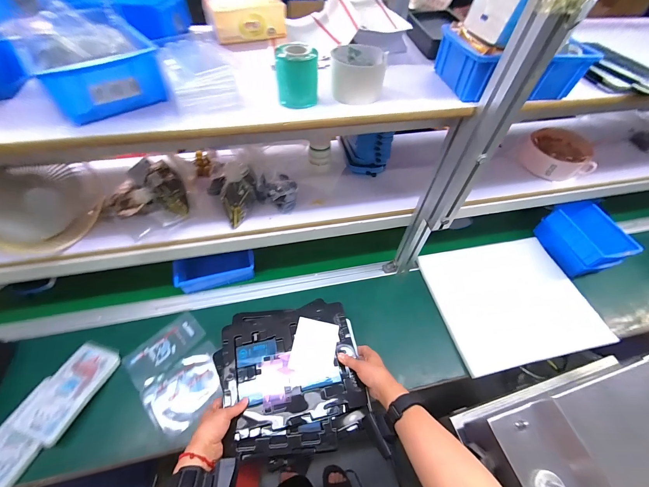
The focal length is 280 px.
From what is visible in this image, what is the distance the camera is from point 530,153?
0.753 metres

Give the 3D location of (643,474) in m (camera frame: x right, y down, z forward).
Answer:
(0.539, 0.390, 0.469)

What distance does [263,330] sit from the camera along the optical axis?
0.619 metres

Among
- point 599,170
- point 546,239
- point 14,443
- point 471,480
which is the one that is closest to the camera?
point 471,480

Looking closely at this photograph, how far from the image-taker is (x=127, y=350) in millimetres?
649

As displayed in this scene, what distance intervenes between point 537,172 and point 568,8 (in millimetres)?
550

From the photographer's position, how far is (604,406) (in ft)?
1.700

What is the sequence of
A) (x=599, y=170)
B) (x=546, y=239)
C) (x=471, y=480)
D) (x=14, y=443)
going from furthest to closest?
(x=599, y=170) → (x=546, y=239) → (x=14, y=443) → (x=471, y=480)

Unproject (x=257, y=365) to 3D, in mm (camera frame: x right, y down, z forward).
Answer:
(-138, 254, 578)

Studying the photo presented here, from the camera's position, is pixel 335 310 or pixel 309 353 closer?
pixel 309 353

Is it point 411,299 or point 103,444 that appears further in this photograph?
point 411,299

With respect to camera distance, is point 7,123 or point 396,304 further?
point 396,304

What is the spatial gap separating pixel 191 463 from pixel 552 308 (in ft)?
3.348

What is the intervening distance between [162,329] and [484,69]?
2.681ft

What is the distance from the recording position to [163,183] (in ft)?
1.845

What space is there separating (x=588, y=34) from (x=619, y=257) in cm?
80.6

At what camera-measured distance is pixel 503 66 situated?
0.362m

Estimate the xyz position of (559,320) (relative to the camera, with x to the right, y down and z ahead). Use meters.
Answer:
(0.719, 0.236, 0.852)

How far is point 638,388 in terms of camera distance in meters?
0.529

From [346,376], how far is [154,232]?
0.483 m

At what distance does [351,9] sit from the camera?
49.9cm

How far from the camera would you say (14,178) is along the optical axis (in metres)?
0.440

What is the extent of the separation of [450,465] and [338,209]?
53.6 cm
